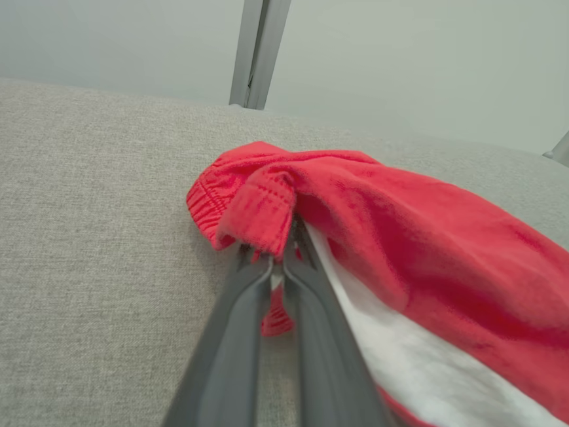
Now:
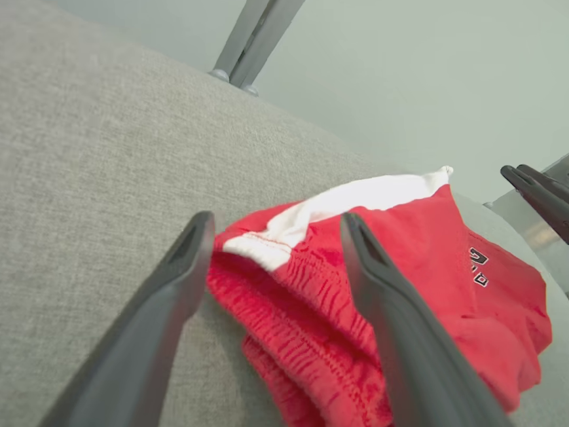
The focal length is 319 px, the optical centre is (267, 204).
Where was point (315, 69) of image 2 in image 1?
[315, 78]
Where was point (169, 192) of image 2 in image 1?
[179, 174]
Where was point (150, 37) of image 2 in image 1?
[172, 96]
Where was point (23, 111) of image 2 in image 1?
[81, 147]
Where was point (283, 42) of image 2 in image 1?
[279, 65]
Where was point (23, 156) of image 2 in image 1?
[84, 169]
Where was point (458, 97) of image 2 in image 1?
[465, 57]
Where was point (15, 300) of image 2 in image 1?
[89, 237]
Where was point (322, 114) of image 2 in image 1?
[336, 115]
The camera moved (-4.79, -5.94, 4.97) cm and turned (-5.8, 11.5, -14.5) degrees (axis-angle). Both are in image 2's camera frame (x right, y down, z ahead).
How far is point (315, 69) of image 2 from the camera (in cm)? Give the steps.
Same point in image 1: (315, 78)
Lens distortion: small
Corrected for the turn = (315, 78) rotated by (5.8, -11.5, 14.5) degrees = (287, 51)
Parallax in x = 287 - 315 = -28 px
Pixels from centre = 287 - 267 = 20 px
Depth = (focal length × move right - pixels from centre × move ahead) / parallax = (319 × (-4.79) - 20 × 4.97) / (-28) = (-1528.01 - 99.4) / (-28) = -1627.41 / (-28) = 58.1 cm
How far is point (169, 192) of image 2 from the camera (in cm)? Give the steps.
Same point in image 1: (179, 174)
Lens distortion: small
Corrected for the turn = (179, 174) rotated by (5.8, -11.5, 14.5) degrees = (119, 106)
Parallax in y = 106 - 192 = -86 px
Pixels from centre = 106 - 204 = -98 px
Depth = (focal length × move down - pixels from centre × move ahead) / parallax = (319 × (-5.94) - (-98) × 4.97) / (-86) = (-1894.86 - (-487.06)) / (-86) = -1407.8 / (-86) = 16.4 cm
